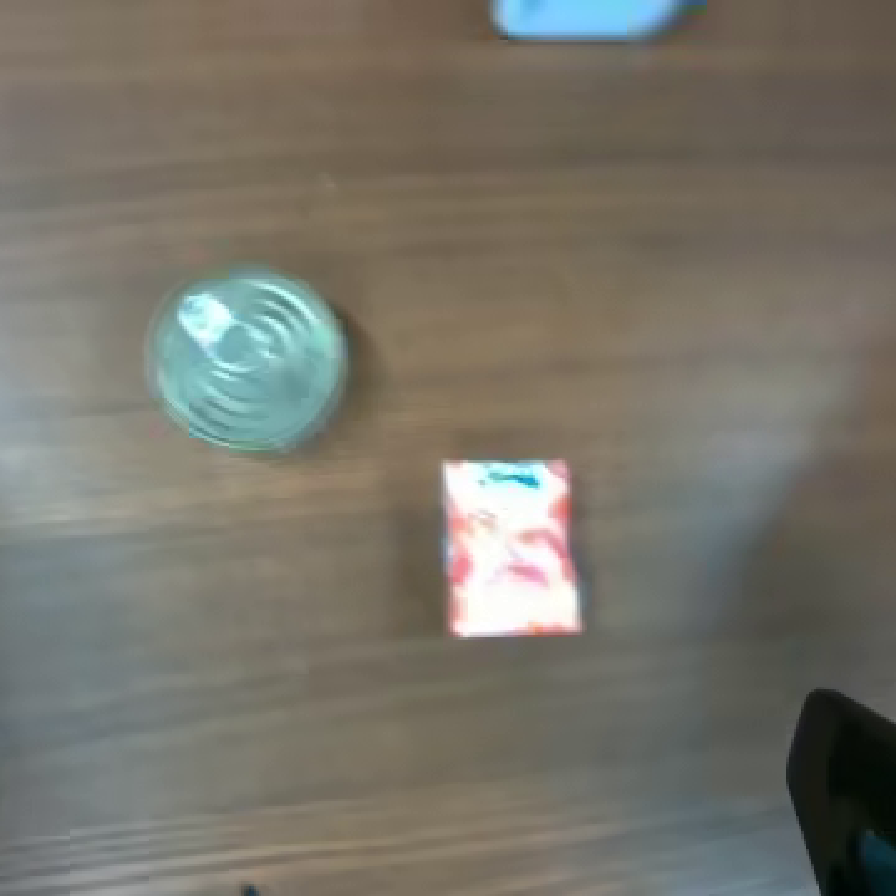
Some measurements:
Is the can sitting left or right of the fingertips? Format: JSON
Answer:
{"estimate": "left"}
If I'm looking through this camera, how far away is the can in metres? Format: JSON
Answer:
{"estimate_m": 0.325}
